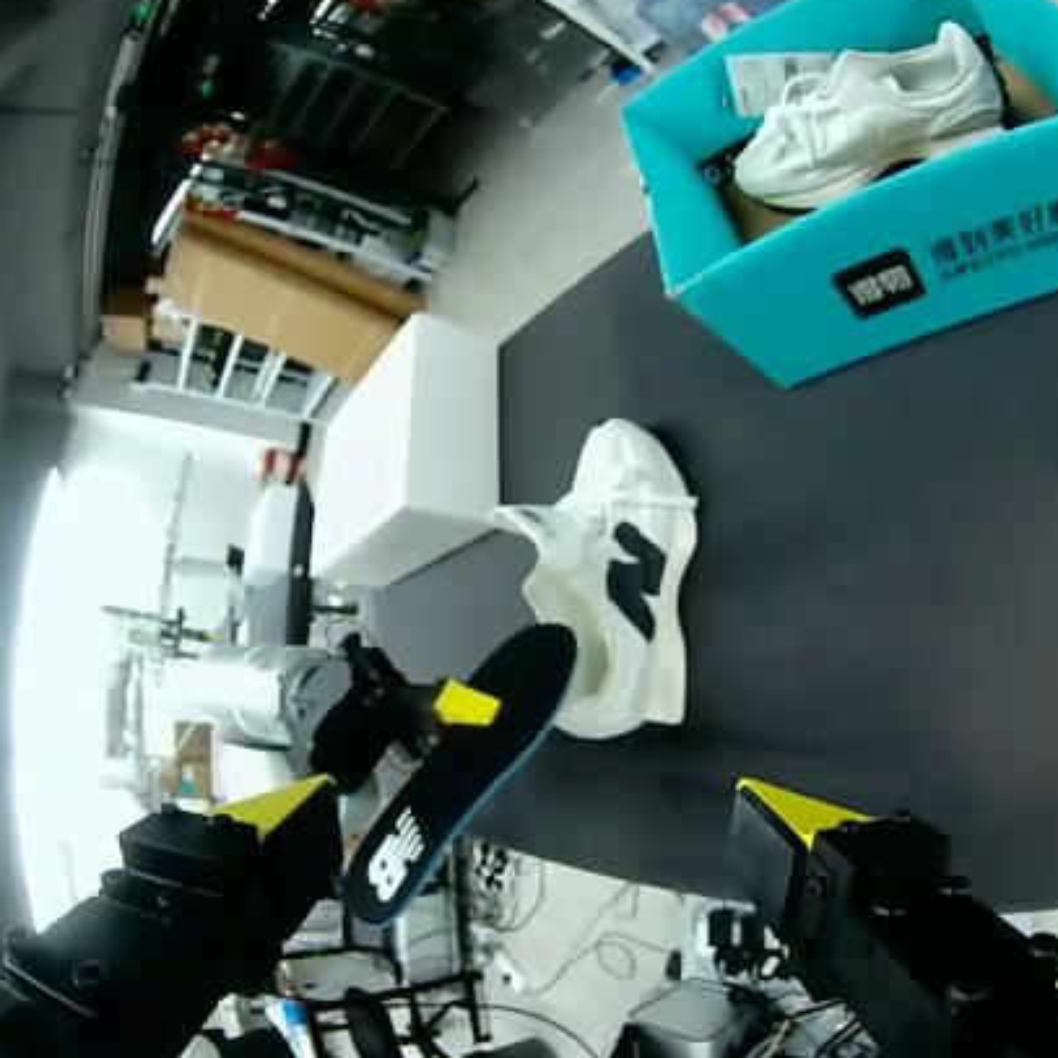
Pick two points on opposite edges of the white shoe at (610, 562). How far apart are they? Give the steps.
Actual size ≈ 24.5 cm
Edge pixels: (578, 463), (661, 720)
Apparent size = sqrt((661 - 578)^2 + (720 - 463)^2) = 270 px
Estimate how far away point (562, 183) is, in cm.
216.6
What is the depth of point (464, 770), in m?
0.334
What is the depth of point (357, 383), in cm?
370.1
